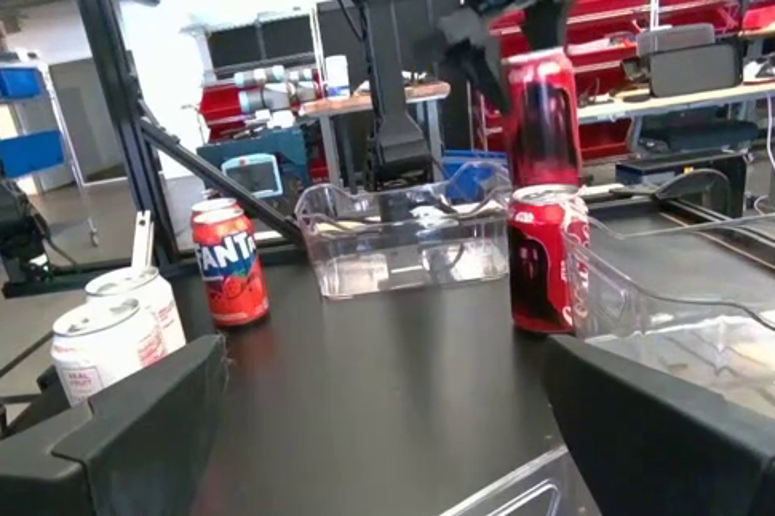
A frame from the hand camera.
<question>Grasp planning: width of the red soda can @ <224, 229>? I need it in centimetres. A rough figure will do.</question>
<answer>6cm.</answer>
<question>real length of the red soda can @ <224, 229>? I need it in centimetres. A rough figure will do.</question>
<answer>13cm.</answer>
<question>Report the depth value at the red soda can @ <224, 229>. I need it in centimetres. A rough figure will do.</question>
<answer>54cm.</answer>
